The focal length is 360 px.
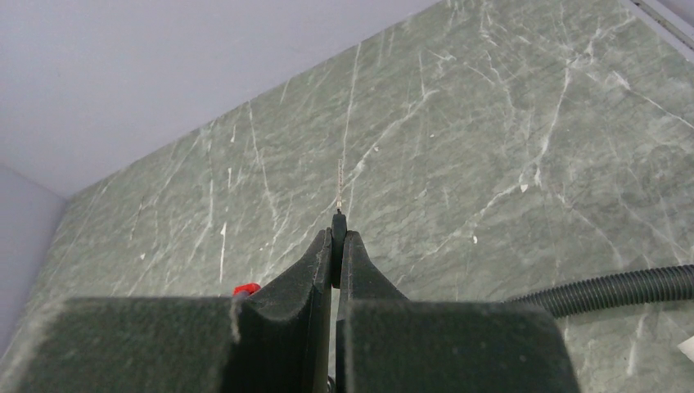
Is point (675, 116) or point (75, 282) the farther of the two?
point (75, 282)

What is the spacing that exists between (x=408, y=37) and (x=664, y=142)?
0.381m

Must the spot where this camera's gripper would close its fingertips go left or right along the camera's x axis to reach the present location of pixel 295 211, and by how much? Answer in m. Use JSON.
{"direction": "left", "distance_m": 0.075}

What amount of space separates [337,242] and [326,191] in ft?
1.180

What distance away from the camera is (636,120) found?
0.351 meters

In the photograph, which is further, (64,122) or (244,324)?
(64,122)

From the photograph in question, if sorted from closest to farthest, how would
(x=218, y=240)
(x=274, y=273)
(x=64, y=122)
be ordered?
(x=274, y=273) < (x=218, y=240) < (x=64, y=122)

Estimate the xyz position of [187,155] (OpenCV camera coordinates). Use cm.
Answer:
(-32.7, -7.8, 69.8)

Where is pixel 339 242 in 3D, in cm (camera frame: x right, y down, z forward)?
(-0.5, 1.7, 12.8)

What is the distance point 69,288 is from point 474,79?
78.0cm

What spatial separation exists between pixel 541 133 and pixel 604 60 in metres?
0.116

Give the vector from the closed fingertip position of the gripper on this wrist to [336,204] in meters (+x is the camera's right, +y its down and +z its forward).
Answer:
(-0.016, -0.006, 0.319)

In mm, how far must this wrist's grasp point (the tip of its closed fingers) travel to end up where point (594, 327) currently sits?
257

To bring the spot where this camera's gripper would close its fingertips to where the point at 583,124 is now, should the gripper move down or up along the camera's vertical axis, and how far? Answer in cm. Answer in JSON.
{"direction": "up", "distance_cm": 9.4}

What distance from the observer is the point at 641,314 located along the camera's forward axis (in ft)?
0.901

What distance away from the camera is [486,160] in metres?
0.403

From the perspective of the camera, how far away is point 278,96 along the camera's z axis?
2.158ft

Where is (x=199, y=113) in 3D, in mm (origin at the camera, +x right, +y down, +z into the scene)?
(-311, -164, 714)

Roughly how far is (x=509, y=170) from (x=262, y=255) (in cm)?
32.6

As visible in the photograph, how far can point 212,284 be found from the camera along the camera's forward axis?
0.494 m

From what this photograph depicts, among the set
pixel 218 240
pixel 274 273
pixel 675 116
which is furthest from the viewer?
pixel 218 240

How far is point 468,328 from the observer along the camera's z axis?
3.1 cm

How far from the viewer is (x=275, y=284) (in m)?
0.088

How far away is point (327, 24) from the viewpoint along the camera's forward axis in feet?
1.985

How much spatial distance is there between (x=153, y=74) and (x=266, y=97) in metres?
0.203

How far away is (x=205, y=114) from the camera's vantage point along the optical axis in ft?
2.356

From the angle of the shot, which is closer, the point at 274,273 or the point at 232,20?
the point at 274,273
